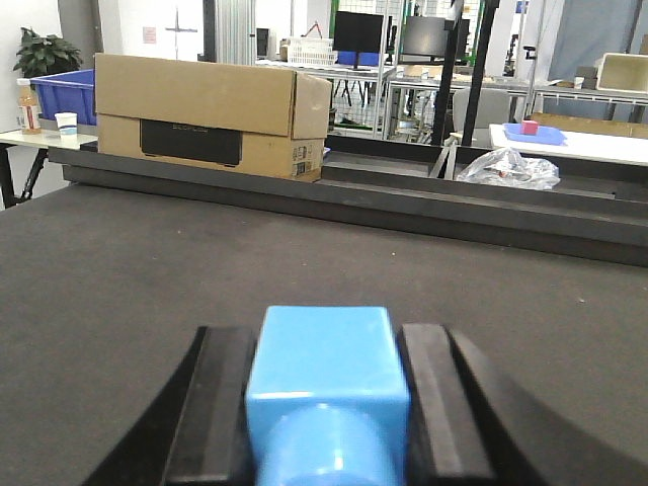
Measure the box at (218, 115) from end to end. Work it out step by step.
Real span ≈ 50.0 cm
Edges: (96, 102), (326, 128)
Span in the image = √((326 − 96)² + (128 − 102)²) = 231 px
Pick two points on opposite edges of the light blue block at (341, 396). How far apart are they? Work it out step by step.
Real span ≈ 2.8 cm
Edges: (246, 396), (408, 396)
Span in the image = 408 − 246 = 162 px
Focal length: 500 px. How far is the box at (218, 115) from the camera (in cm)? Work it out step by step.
Depth = focal length × real span ÷ span in the image = 500 × 50.0 ÷ 231 = 108.2 cm
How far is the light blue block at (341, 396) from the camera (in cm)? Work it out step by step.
Depth = focal length × real span ÷ span in the image = 500 × 2.8 ÷ 162 = 8.6 cm
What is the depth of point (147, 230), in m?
0.923
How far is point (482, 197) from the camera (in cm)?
110.3
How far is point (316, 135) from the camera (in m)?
1.130
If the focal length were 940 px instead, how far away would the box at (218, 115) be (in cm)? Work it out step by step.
Depth = focal length × real span ÷ span in the image = 940 × 50.0 ÷ 231 = 203.5 cm
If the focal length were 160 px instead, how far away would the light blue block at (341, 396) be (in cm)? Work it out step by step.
Depth = focal length × real span ÷ span in the image = 160 × 2.8 ÷ 162 = 2.8 cm
